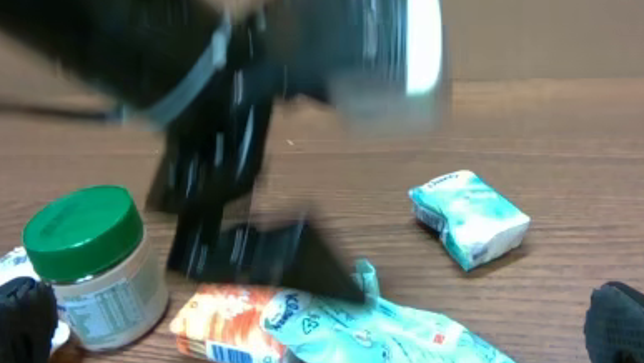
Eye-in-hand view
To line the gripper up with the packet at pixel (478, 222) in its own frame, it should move 0.093 m right and 0.139 m down.
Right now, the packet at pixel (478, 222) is 0.272 m from the gripper tips.
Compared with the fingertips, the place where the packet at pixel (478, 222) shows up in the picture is higher.
